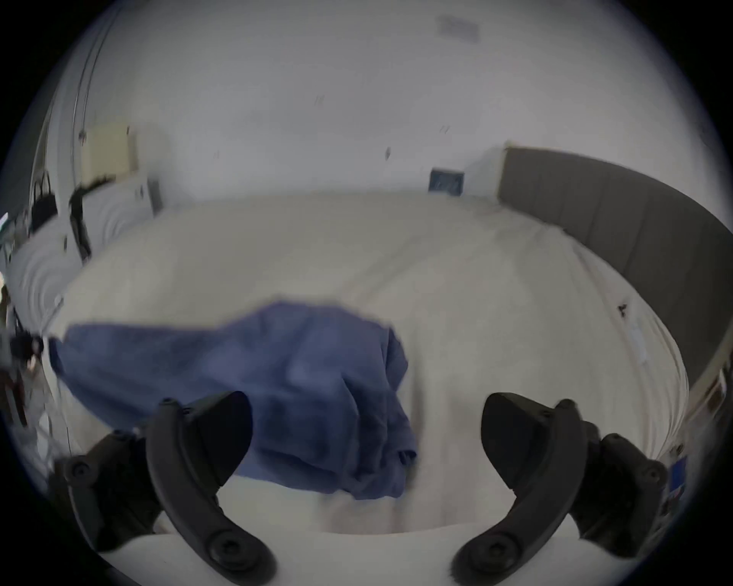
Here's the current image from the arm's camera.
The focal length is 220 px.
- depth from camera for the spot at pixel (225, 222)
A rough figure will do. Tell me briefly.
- Estimated at 55 centimetres.
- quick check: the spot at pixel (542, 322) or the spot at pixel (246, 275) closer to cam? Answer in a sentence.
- The spot at pixel (542, 322) is nearer.
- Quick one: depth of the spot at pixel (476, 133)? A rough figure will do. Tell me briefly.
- Approximately 81 centimetres.
